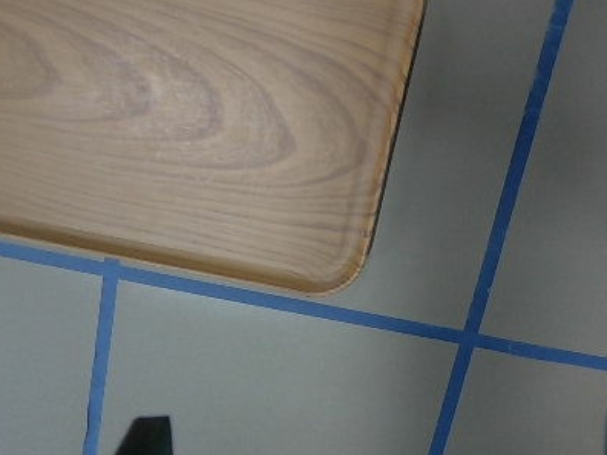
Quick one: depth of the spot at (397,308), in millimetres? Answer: 478 millimetres
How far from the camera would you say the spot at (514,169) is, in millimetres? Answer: 439 millimetres
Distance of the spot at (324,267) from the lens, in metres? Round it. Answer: 0.47 metres
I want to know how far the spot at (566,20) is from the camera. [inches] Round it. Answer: 16 inches
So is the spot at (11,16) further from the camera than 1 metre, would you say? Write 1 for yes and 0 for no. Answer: 0
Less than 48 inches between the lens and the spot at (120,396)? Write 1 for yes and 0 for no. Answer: 1
